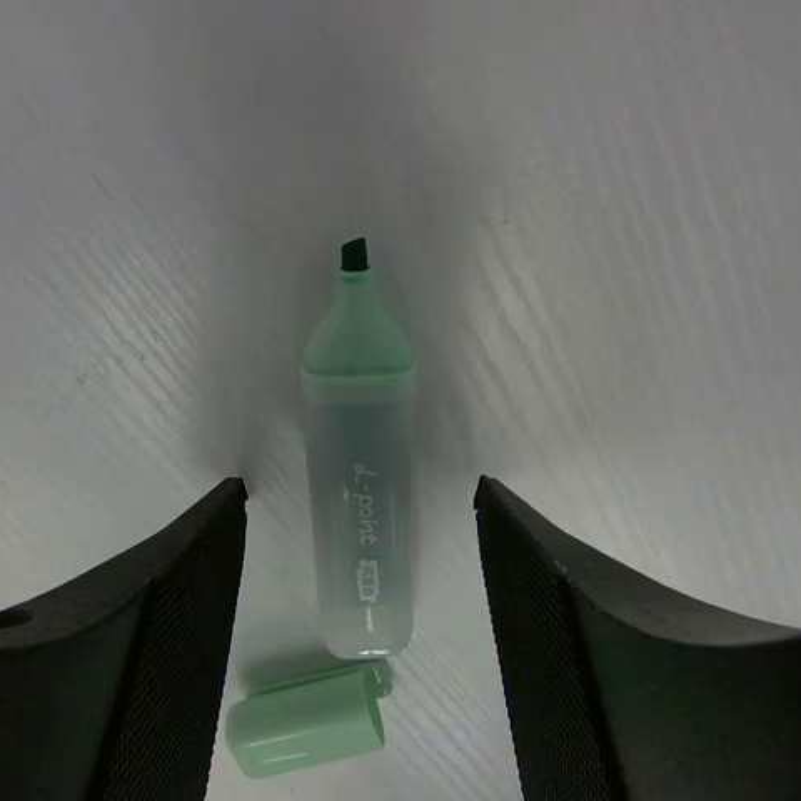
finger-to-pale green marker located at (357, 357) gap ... 3 centimeters
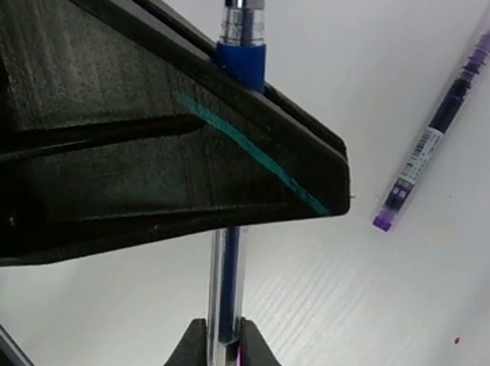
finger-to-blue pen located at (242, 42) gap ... 8 centimeters
